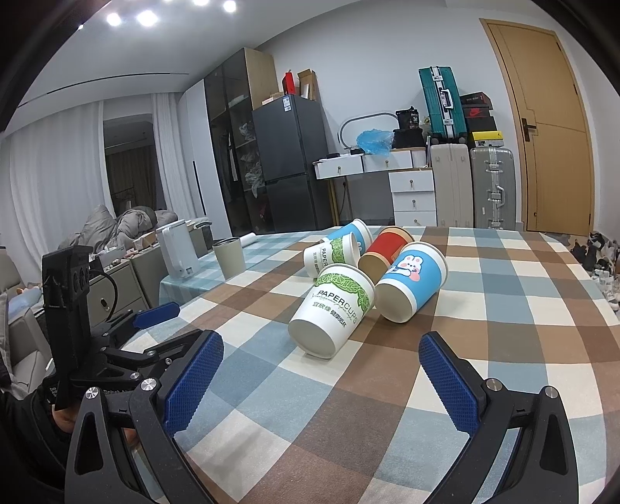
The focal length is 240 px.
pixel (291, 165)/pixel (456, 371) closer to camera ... Pixel (456, 371)
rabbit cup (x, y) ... (413, 285)
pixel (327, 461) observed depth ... 12.2 cm
